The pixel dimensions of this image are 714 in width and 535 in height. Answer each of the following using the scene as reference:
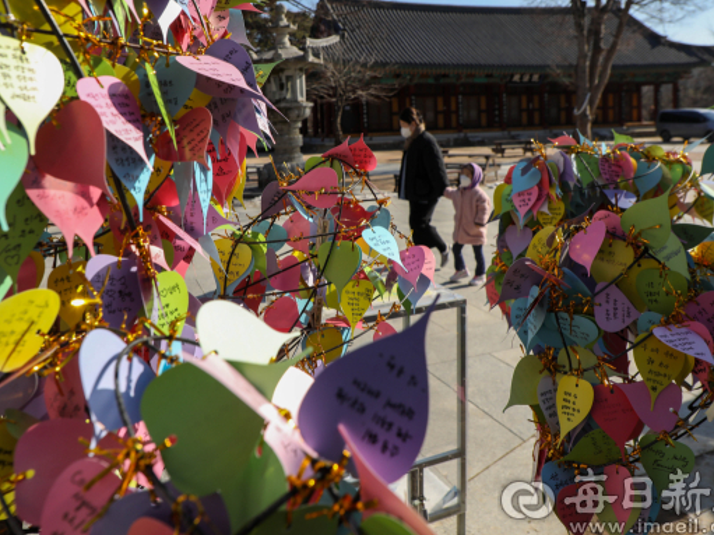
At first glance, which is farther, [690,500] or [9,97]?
[690,500]

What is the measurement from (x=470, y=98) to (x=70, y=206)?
82.7 ft

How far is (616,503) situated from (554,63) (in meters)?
24.9

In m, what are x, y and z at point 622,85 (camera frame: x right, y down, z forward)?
(12.35, -8.47, 26.80)

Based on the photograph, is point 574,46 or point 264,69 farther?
point 574,46

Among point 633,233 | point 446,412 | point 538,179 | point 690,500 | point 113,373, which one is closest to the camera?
point 113,373

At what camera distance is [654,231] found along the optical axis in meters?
1.42

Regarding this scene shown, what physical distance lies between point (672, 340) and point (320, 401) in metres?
1.11

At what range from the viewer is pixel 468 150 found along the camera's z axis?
21718mm

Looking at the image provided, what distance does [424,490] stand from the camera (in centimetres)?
255

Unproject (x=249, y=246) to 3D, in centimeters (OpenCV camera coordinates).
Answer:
(-27, -5, 140)

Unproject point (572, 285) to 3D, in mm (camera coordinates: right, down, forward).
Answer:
(576, 48, 1547)

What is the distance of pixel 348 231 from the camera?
140 centimetres

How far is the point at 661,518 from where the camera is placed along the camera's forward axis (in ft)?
7.92

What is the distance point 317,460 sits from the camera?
47cm

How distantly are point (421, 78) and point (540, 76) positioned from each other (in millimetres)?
5951

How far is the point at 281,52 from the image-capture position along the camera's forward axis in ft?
32.4

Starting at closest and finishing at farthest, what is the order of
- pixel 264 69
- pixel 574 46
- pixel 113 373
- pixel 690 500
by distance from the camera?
1. pixel 113 373
2. pixel 264 69
3. pixel 690 500
4. pixel 574 46

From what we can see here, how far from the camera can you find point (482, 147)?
22.7 meters

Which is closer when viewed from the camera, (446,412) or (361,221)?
(361,221)

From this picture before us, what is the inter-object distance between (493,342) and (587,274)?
8.97 ft

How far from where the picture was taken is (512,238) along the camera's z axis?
2.15 m

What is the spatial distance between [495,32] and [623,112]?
7.41 metres
